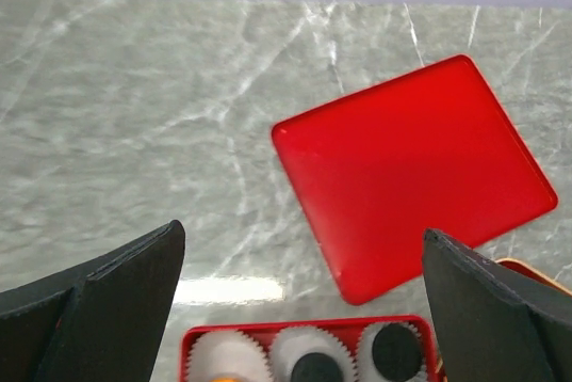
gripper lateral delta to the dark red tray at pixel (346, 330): Right 3.1 centimetres.
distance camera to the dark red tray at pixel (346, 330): 37.1 centimetres.
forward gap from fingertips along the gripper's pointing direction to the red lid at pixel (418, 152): 23.1 centimetres.
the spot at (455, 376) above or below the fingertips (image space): Below.
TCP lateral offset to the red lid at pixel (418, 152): Right 10.9 centimetres.
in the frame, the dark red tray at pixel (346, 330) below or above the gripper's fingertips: Below.
